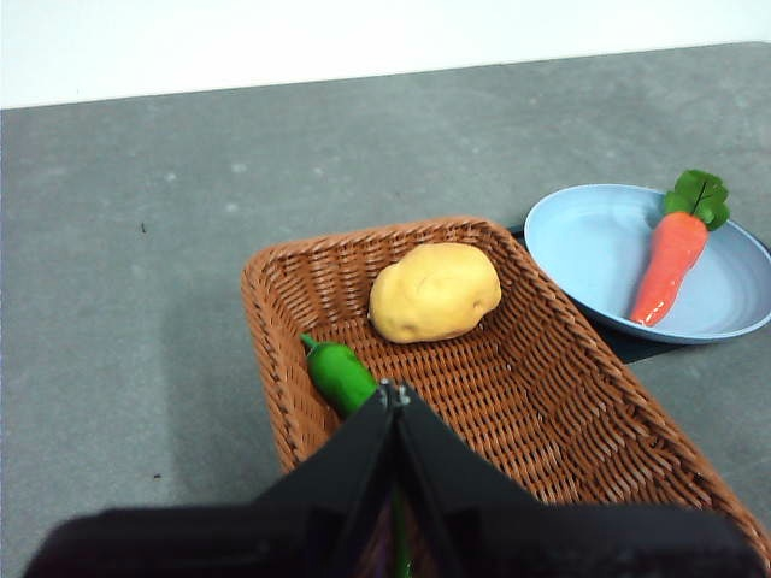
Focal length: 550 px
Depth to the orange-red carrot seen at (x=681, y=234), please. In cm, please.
The estimated depth of the orange-red carrot seen at (x=681, y=234) from the camera is 47.4 cm.

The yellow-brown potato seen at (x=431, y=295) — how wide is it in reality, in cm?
The width across the yellow-brown potato seen at (x=431, y=295) works out to 8.7 cm.

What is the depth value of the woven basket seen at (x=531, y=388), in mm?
The range from the camera to the woven basket seen at (x=531, y=388) is 354 mm.

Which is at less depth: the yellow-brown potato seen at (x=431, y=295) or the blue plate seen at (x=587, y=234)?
In the depth comparison of the yellow-brown potato seen at (x=431, y=295) and the blue plate seen at (x=587, y=234), the closer one is the yellow-brown potato.

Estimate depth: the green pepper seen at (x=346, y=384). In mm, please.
From where the picture was taken, the green pepper seen at (x=346, y=384) is about 319 mm away.

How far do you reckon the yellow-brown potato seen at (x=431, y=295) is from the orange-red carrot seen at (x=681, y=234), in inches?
distance from the yellow-brown potato seen at (x=431, y=295) to the orange-red carrot seen at (x=681, y=234) is roughly 10.3 in

